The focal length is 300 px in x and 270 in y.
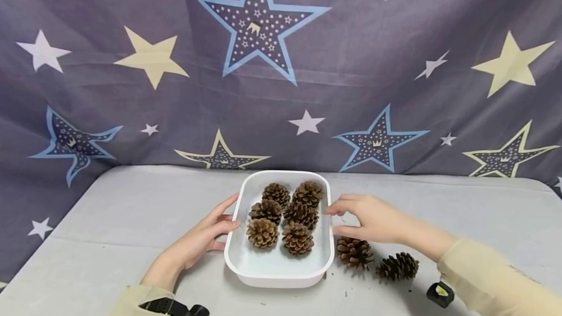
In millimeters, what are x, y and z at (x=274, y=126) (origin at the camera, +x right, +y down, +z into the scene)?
(-11, -63, 558)

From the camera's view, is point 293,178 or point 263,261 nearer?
point 263,261

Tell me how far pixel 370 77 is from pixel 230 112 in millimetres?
250

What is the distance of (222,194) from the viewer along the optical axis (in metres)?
0.611

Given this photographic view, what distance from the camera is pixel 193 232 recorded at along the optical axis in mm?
447

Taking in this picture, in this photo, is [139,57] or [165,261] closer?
[165,261]

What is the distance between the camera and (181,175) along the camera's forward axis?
26.94 inches

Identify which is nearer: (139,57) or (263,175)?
(139,57)

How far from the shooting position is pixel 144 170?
706 mm

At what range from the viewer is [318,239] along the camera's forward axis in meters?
0.518

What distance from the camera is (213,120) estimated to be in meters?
0.580

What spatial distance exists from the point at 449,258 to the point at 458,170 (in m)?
0.401

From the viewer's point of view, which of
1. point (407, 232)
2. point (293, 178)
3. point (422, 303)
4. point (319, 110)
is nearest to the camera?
point (407, 232)

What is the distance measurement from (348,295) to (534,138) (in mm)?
514

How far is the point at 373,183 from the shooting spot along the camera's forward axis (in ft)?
2.108

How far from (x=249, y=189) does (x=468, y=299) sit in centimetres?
39.1

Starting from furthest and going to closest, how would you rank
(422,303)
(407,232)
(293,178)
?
(293,178), (422,303), (407,232)

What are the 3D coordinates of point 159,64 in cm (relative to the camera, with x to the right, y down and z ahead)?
(-20.5, -17.5, 54.0)

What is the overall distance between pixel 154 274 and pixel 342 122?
1.344 feet

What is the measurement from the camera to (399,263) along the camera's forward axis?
434mm

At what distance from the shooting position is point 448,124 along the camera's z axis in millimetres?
567

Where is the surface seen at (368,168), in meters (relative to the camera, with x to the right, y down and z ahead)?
(0.199, 0.027, 0.663)

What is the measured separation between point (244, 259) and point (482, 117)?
20.13 inches
